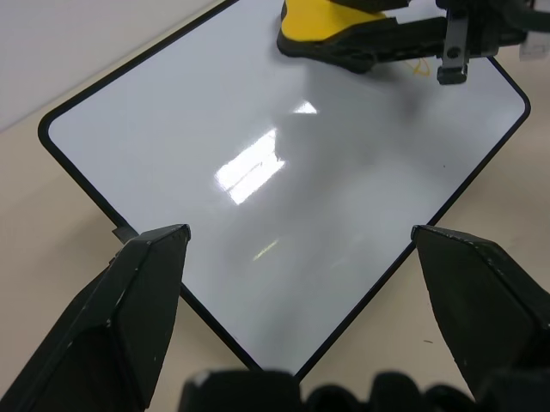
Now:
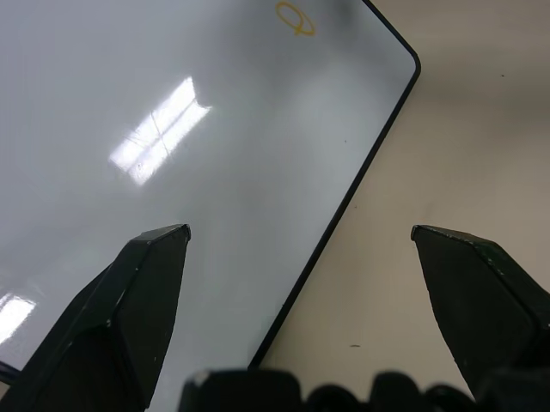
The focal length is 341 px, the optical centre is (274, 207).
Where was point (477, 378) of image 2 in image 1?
on the gripper
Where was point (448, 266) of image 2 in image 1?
on the gripper
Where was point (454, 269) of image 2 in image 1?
on the gripper
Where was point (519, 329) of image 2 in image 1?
on the gripper
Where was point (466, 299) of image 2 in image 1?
on the gripper
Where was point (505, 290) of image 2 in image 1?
on the gripper
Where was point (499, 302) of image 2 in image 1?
on the gripper
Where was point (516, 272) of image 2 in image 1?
on the gripper
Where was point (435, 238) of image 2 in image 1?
on the gripper
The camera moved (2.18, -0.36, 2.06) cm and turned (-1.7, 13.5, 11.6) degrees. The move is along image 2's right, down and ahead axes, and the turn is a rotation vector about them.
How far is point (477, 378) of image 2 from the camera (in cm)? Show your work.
Same point in image 1: it moves with the camera, so can't triangulate
Depth ≈ 7.2 cm
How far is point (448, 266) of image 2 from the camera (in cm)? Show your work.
Same point in image 1: it moves with the camera, so can't triangulate
Depth ≈ 8.6 cm
